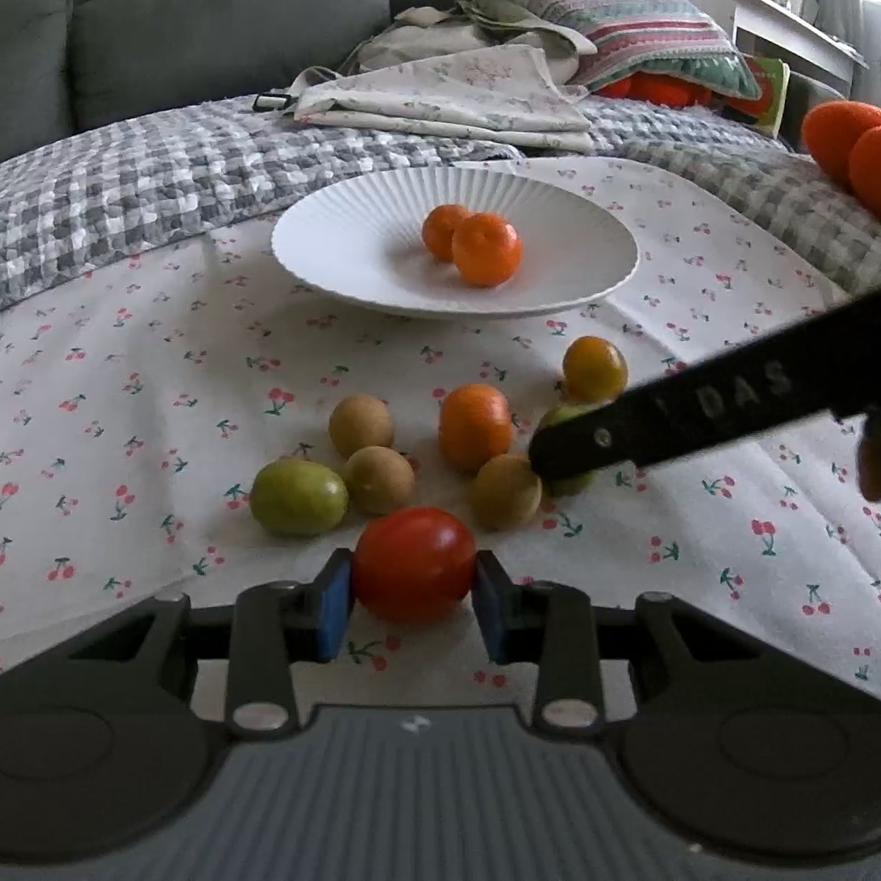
<question>Is the cherry-print cloth near (58, 464) more or less of a hazard to an arm working on the right side of the view than to one on the left?
(A) less (B) more</question>
<answer>A</answer>
<question>If you covered the half of the photo that doesn't show the part of the cherry-print cloth near (58, 464), which half would stay visible, left or right?
(A) right (B) left</question>
<answer>B</answer>
